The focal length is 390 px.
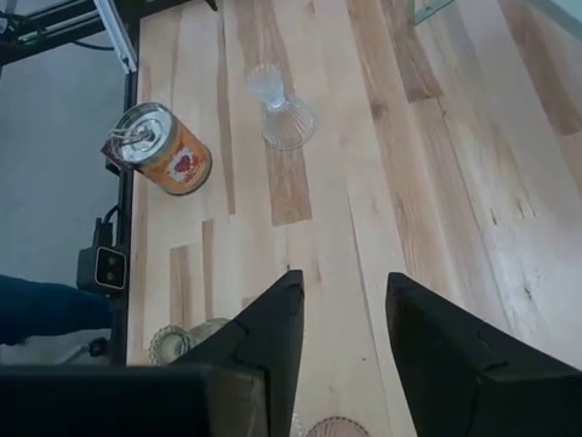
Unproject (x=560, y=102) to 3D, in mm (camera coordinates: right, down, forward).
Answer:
(285, -123, 400)

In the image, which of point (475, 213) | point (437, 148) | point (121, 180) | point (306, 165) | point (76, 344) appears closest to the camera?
point (475, 213)

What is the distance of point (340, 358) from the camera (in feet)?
1.233

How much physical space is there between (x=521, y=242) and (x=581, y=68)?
0.691ft

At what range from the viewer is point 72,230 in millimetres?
1678

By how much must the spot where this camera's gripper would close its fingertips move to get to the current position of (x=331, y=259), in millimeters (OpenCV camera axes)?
(27, 24, 305)

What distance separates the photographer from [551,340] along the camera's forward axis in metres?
0.330

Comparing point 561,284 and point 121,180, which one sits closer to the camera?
point 561,284

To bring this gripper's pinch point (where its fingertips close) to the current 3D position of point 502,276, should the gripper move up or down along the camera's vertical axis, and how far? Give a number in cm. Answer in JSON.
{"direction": "down", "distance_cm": 3.5}

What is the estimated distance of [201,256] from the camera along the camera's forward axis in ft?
1.505

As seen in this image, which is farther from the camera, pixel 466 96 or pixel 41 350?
pixel 41 350

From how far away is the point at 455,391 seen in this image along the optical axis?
2.56 inches

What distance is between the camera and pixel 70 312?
115.3cm

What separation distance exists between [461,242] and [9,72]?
8.669 feet

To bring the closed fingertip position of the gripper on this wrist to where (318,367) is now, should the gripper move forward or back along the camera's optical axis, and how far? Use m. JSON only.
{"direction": "forward", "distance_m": 0.271}

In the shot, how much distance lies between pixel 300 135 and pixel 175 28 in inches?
11.95

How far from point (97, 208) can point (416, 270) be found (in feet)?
5.259

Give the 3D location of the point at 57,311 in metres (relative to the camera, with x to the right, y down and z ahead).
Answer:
(-0.643, 0.256, 1.105)

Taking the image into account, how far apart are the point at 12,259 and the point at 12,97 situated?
0.950 metres

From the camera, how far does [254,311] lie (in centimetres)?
7.9

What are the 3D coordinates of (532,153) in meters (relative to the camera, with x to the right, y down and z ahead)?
(0.248, -0.067, 0.390)

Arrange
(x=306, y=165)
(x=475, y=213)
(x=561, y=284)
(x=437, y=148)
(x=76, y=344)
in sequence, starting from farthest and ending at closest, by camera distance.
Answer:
(x=76, y=344), (x=306, y=165), (x=437, y=148), (x=475, y=213), (x=561, y=284)

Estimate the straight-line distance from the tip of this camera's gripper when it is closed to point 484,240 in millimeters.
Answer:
318

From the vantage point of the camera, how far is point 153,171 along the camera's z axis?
1.453ft

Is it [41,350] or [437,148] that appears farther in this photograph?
[41,350]

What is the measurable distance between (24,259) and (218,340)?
197.4cm

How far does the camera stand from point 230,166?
0.492m
